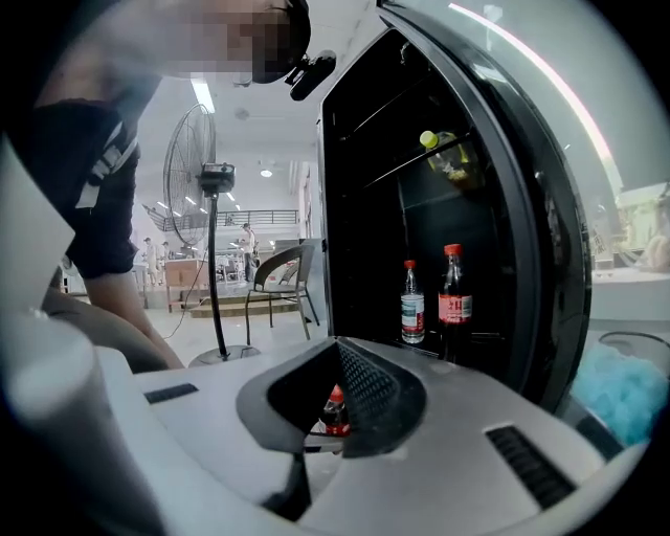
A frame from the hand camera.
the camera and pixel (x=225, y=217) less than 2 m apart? no
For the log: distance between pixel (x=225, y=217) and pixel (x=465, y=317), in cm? 510.6 cm
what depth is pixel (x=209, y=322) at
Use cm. 146.6 cm
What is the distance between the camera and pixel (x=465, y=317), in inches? 8.1 in
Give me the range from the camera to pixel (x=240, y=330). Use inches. 51.6 in
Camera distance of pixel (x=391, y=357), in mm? 80 mm
